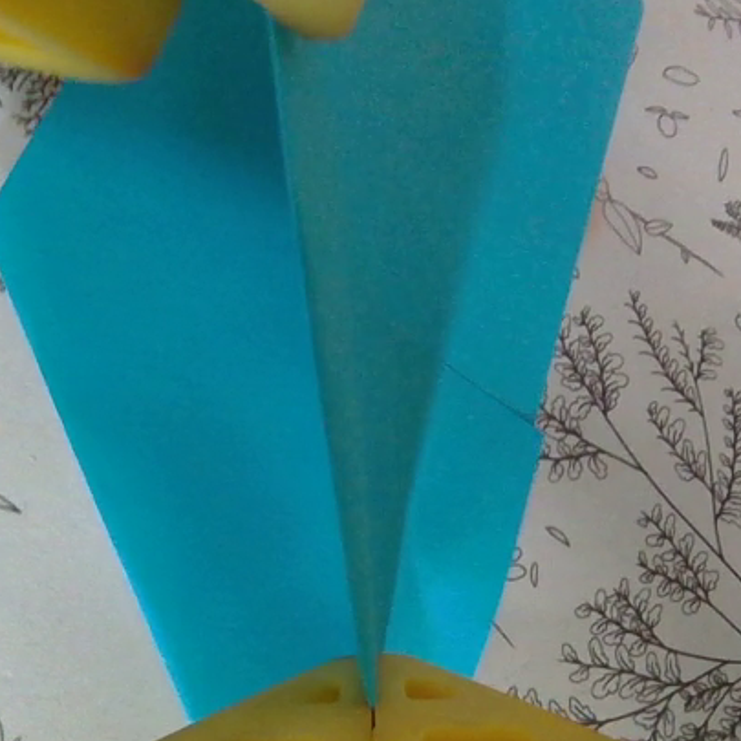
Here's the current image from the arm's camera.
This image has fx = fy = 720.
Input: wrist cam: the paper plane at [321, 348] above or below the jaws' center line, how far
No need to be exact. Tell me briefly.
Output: 3cm up.
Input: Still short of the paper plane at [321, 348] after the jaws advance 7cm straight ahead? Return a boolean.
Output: false
